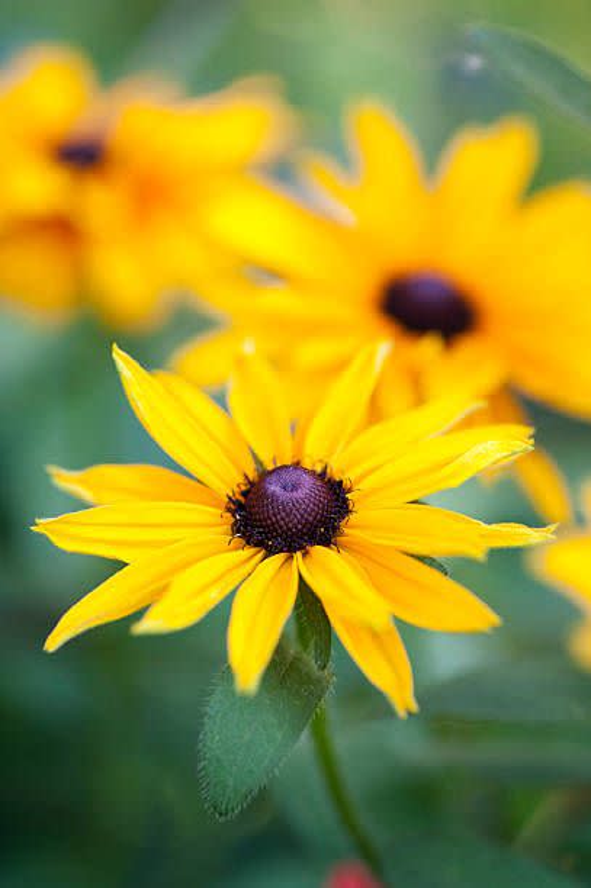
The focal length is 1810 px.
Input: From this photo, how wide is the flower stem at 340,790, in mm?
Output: 3 millimetres
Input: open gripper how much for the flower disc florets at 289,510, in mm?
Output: 17 millimetres
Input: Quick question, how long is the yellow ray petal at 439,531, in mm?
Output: 28 millimetres
